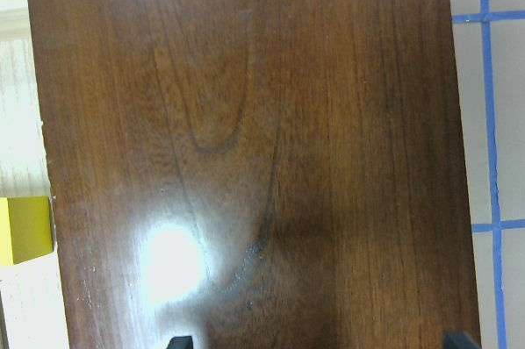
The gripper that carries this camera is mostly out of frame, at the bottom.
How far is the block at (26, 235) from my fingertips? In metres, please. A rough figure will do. Distance is 0.26 m.
